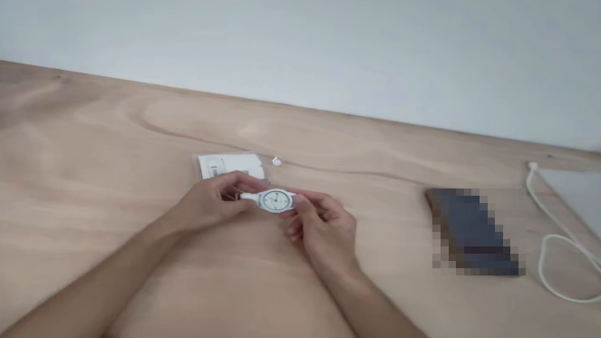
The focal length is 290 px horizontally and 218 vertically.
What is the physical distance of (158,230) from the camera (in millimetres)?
269

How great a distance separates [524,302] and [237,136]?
18.58 inches

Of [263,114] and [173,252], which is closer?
[173,252]

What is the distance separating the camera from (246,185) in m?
0.374

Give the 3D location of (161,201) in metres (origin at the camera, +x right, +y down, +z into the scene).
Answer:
(-0.182, 0.057, 0.347)

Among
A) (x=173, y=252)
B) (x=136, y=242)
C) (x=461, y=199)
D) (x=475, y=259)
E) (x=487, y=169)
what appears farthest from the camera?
(x=487, y=169)

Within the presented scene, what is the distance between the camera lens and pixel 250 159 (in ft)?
1.453

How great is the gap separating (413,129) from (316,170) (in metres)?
0.266

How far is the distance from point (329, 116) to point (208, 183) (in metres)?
0.355

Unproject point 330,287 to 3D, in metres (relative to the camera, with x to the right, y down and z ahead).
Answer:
(0.031, 0.174, 0.332)

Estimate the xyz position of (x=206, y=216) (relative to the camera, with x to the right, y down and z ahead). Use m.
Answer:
(-0.100, 0.069, 0.297)

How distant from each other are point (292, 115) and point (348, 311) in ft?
1.386

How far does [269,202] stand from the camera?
0.371 metres

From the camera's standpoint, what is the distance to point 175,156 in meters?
0.406

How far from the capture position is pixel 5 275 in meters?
0.214

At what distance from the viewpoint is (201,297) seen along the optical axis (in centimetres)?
28.4

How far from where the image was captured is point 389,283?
393mm

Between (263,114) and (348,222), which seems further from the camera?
(263,114)

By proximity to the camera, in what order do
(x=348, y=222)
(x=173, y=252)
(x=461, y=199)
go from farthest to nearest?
(x=461, y=199) > (x=348, y=222) > (x=173, y=252)

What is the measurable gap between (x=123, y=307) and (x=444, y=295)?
0.375m

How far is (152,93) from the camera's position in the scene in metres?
0.502

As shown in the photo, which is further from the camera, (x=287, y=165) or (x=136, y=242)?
(x=287, y=165)

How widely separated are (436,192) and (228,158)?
32.3cm
